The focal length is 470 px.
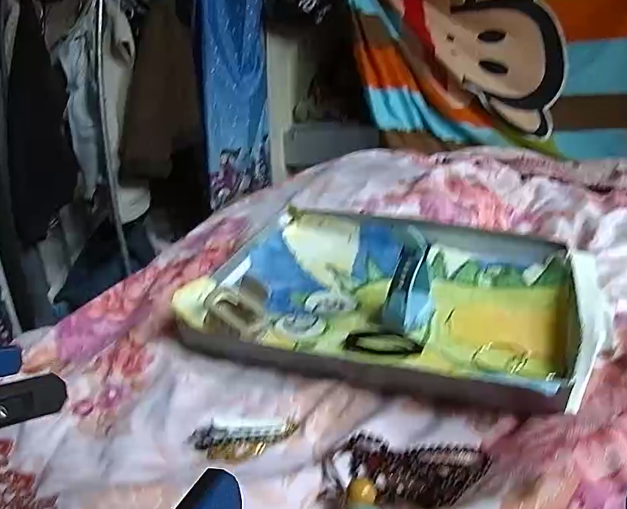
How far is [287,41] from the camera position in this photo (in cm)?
161.2

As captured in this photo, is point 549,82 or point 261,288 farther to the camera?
point 549,82

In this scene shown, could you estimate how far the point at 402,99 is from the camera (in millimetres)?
1428

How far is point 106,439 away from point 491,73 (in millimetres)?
1648

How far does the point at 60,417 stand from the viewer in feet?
1.173

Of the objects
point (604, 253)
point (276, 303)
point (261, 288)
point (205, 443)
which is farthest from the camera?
point (604, 253)

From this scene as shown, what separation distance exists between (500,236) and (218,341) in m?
0.330

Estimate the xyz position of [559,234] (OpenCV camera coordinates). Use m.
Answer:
(0.387, -0.043, 0.667)

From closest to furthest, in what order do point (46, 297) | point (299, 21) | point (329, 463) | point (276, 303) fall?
point (329, 463), point (276, 303), point (46, 297), point (299, 21)

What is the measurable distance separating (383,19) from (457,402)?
4.877ft

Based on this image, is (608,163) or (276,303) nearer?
(276,303)

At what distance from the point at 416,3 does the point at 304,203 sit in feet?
4.154

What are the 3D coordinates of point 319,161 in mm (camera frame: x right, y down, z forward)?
(11, -333, 1646)

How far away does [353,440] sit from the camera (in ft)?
0.998

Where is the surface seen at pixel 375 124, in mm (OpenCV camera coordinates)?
(179, -414, 1424)

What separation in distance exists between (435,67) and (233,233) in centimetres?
118.4

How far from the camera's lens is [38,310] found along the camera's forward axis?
93.6cm

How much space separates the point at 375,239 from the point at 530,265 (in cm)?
18.7

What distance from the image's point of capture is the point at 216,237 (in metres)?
0.682

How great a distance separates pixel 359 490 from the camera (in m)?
0.244

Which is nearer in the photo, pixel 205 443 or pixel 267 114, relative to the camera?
pixel 205 443

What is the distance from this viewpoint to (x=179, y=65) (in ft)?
3.957

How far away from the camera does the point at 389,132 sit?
4.569 ft
